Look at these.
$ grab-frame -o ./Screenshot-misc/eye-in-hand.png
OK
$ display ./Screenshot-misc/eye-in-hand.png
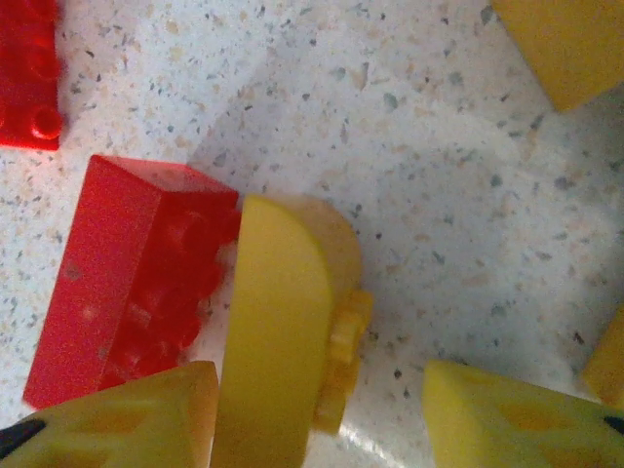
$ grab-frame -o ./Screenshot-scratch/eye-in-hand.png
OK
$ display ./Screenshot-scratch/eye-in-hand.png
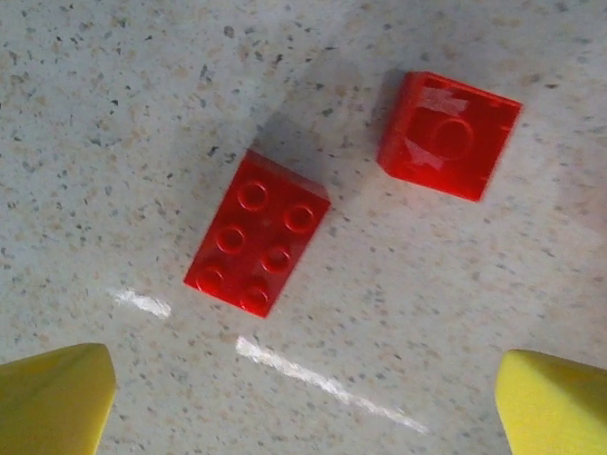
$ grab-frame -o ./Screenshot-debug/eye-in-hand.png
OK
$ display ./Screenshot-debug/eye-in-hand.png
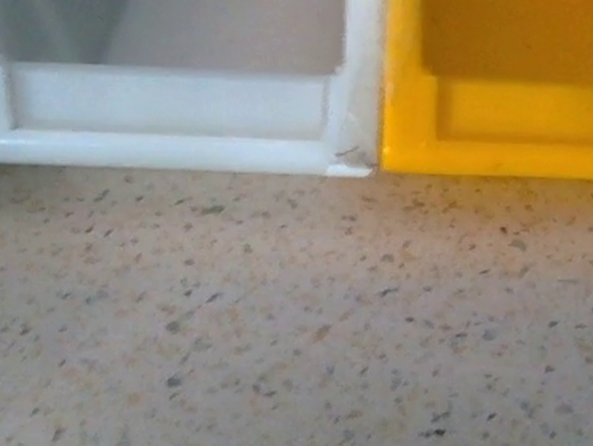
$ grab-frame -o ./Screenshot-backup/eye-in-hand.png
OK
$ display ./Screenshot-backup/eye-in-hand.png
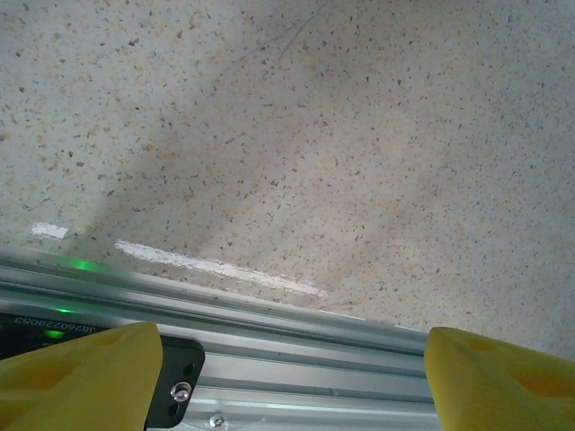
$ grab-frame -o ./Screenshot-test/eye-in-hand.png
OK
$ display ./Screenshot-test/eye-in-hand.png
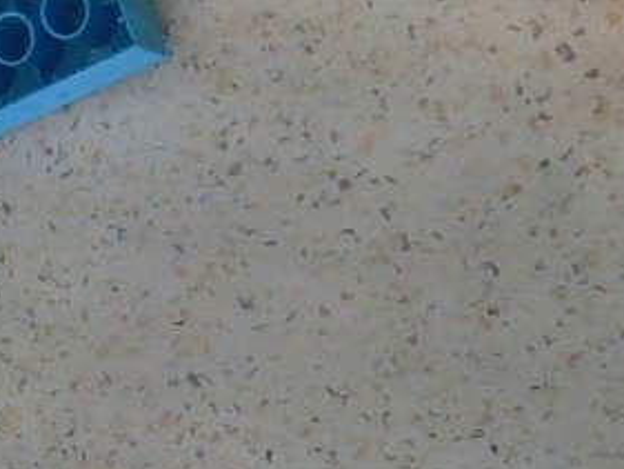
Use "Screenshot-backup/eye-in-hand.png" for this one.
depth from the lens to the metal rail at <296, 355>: 11.7 in
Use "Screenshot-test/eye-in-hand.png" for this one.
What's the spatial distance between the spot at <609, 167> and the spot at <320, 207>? 2.7 in
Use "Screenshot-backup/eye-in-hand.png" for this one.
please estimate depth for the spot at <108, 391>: 2.7 in
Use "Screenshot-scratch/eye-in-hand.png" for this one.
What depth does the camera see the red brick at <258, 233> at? 5.4 in
